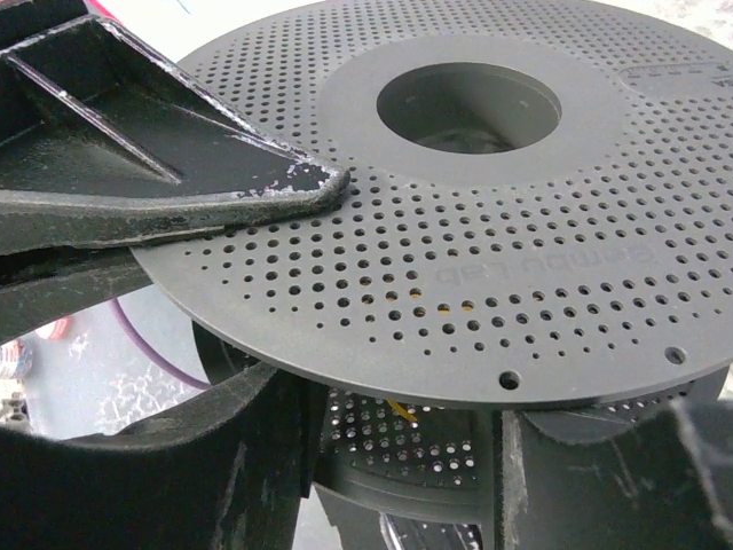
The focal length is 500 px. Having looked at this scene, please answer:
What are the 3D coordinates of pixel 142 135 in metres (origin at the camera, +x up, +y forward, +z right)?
(0.033, 0.124, -0.053)

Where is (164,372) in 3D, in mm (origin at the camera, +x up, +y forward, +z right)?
(-110, 581, -225)

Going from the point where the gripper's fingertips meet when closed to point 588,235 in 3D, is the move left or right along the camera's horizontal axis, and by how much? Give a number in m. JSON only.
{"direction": "right", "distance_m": 0.037}

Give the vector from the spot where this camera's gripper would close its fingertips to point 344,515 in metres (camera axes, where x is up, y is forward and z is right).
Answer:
(-0.189, 0.284, -0.028)

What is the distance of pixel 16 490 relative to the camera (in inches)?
1.48

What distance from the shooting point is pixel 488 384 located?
0.267 feet

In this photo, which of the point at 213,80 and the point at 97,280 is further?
the point at 213,80

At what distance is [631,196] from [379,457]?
9.4 centimetres

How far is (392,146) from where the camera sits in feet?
0.413

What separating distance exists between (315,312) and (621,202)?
72 millimetres

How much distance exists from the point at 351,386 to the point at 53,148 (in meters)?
0.092

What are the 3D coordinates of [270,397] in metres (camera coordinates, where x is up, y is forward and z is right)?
(-0.022, 0.094, -0.017)

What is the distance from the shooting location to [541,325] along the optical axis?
0.088m

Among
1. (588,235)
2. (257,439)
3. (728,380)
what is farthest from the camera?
(728,380)

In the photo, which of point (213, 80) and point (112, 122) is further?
point (213, 80)

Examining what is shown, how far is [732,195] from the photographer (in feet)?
0.348

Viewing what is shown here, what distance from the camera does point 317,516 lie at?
17.59 inches

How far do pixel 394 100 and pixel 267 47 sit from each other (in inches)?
1.92

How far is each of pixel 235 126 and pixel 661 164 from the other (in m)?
0.103

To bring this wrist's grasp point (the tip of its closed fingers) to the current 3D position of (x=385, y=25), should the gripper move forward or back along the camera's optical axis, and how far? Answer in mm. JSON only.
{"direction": "forward", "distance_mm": 26}

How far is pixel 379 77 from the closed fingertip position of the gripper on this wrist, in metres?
0.078

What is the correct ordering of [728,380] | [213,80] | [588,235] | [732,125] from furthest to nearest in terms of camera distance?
[728,380]
[213,80]
[732,125]
[588,235]

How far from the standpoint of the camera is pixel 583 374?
0.081 metres

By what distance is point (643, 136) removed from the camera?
0.121 meters

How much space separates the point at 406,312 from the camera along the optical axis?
92mm

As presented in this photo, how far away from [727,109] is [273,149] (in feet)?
0.401

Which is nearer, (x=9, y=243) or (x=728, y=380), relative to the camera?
(x=9, y=243)
